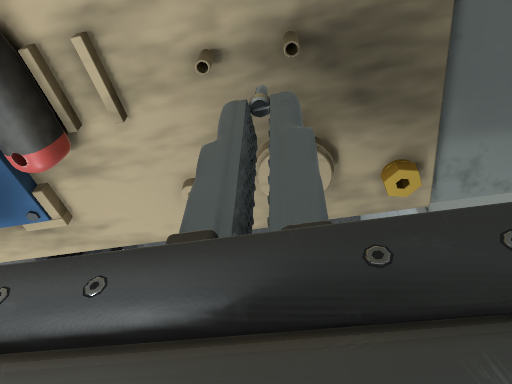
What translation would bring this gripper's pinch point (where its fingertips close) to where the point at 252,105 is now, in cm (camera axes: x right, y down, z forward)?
(-0.4, -0.3, -0.8)

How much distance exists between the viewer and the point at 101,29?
18.8cm

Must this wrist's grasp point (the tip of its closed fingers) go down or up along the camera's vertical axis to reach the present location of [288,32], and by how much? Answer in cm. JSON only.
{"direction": "up", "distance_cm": 5.0}

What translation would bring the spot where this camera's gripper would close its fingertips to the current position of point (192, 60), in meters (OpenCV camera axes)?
(-0.037, -0.041, 0.047)

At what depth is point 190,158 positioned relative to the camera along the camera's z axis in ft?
0.784

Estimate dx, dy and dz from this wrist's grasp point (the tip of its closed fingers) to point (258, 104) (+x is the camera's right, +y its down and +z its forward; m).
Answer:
(-0.002, -0.004, -0.008)

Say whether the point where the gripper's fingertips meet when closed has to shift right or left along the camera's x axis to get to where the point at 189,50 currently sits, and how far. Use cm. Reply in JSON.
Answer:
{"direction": "left", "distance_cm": 3.8}

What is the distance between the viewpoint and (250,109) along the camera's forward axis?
145 millimetres

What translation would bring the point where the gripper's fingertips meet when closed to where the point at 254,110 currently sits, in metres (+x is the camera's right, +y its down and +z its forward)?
(-0.004, -0.002, -0.005)

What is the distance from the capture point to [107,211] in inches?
10.71

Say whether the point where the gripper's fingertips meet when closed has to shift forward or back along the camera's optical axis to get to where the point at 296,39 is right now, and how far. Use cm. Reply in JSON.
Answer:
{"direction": "forward", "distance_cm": 2.8}

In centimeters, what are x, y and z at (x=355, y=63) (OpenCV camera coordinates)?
(5.3, -6.9, 19.6)

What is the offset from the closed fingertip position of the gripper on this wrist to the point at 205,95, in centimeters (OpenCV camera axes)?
(-3.2, -2.5, 6.0)

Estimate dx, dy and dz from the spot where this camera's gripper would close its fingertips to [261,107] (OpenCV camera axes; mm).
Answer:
(-1, -3, -5)

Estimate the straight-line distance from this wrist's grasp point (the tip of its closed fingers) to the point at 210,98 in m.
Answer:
0.072

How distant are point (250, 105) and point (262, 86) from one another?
16 millimetres

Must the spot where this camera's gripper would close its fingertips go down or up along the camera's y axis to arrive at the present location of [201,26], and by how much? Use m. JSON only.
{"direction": "up", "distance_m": 0.054}

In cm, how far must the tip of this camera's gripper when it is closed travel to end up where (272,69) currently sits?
6.2
